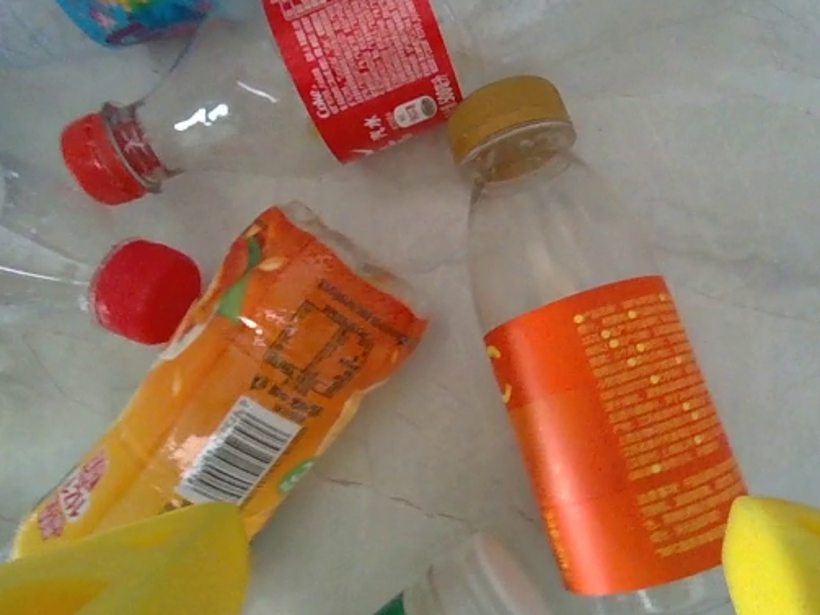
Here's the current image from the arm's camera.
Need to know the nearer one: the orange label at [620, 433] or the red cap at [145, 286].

orange label

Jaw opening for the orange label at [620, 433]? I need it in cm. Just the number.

5.3

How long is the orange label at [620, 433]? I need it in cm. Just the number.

7.5

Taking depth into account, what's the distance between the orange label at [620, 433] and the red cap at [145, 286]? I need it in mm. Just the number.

148

